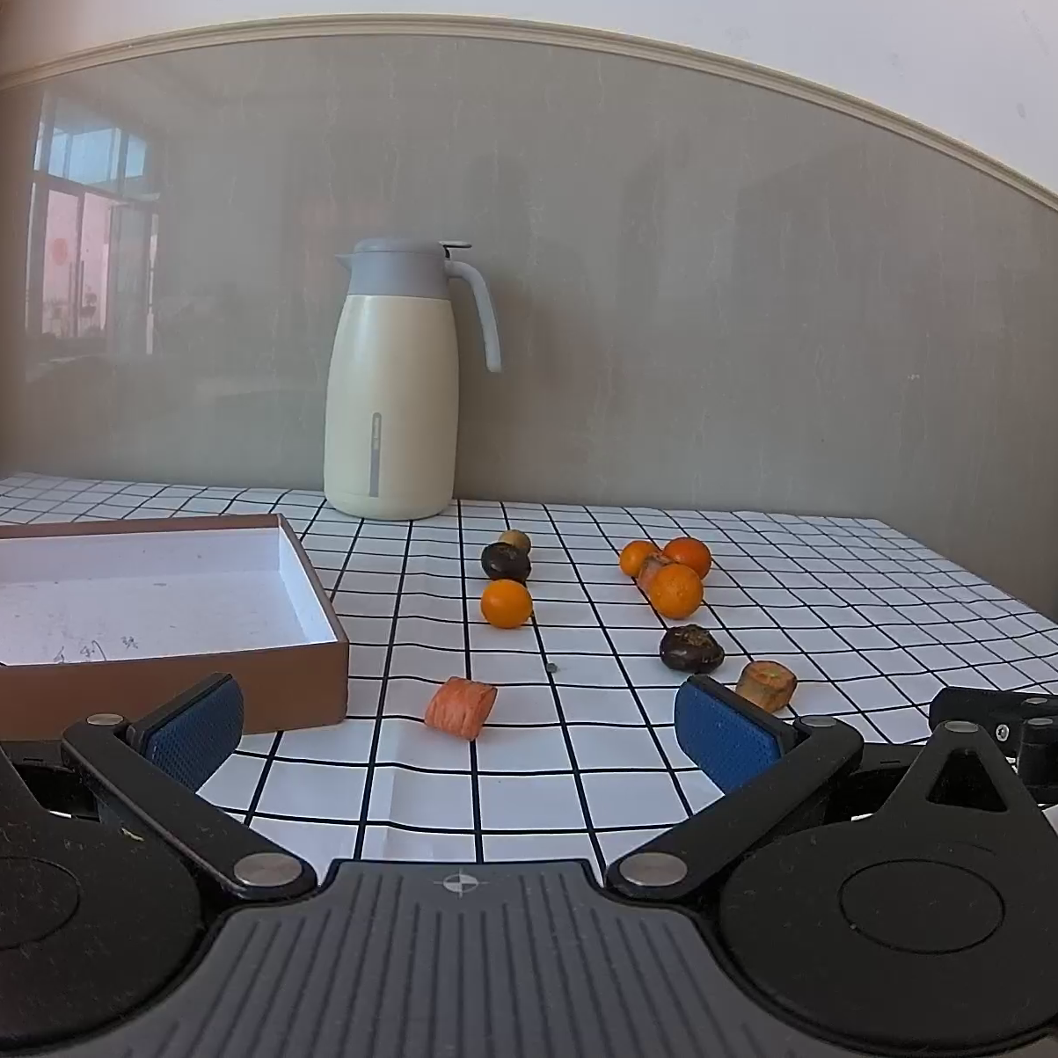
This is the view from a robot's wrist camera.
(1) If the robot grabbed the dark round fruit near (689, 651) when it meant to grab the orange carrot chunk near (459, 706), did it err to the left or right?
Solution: right
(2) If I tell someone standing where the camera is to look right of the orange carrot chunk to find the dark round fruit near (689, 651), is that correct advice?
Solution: yes
